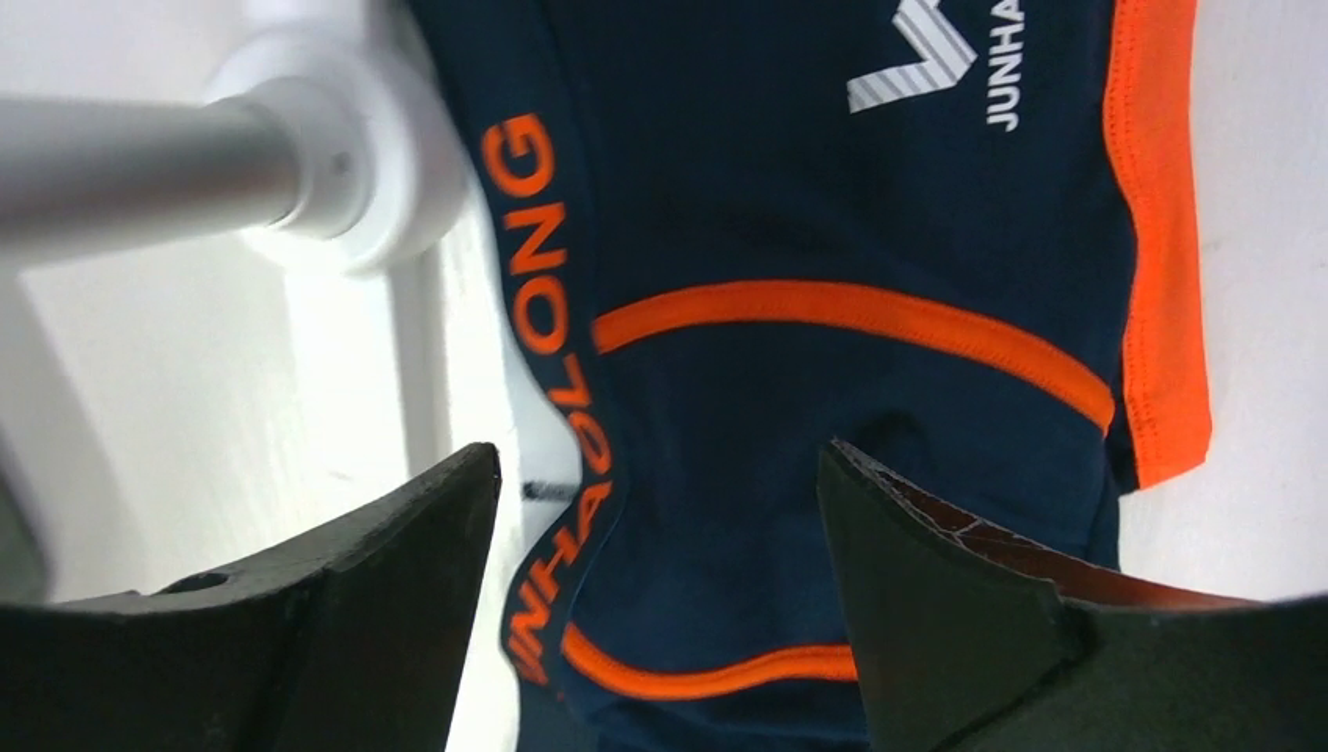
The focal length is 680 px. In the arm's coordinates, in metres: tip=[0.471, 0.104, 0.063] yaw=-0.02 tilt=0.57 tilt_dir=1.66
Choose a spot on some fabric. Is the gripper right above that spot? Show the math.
Fabric: pixel (841, 207)
Going straight down, the gripper lands at: (660, 416)
Error right in the image ≈ 0.042 m
Error up in the image ≈ 0.051 m
Image right, in the arm's axes = (cos(yaw), sin(yaw)) = (cos(-0.02), sin(-0.02)) = (1.000, -0.020)
Image up, in the arm's axes = (-sin(yaw), cos(yaw)) = (0.020, 1.000)
Move = error right * image right + error up * image up = 0.042 * (1.000, -0.020) + 0.051 * (0.020, 1.000) = (0.043, 0.050) m
Goal = tip + move = (0.471, 0.104) + (0.043, 0.050) = (0.514, 0.154) m
Distance to move = sqrt(0.043^2 + 0.050^2) = 0.066 m
Lined up (within 0.02 m)? 0.066 >= 0.02, so no
